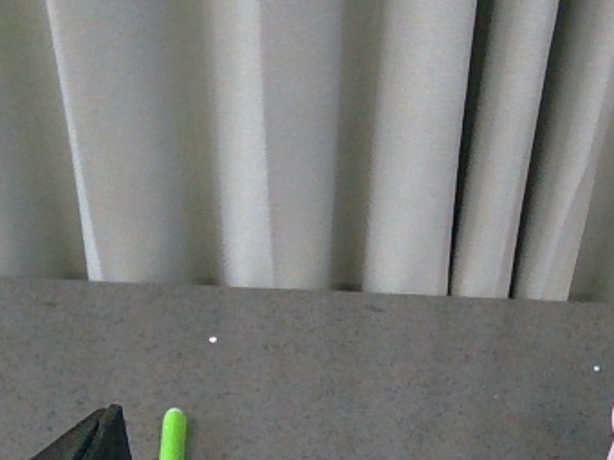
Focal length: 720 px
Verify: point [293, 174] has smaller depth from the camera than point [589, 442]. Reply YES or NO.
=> NO
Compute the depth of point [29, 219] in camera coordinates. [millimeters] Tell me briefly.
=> Approximately 678 millimetres.
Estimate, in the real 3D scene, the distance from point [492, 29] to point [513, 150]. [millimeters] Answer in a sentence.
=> The distance is about 96 millimetres.
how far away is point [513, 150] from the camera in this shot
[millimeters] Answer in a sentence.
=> It's roughly 581 millimetres from the lens.
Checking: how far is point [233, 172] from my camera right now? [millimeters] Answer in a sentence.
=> The depth is 630 millimetres.
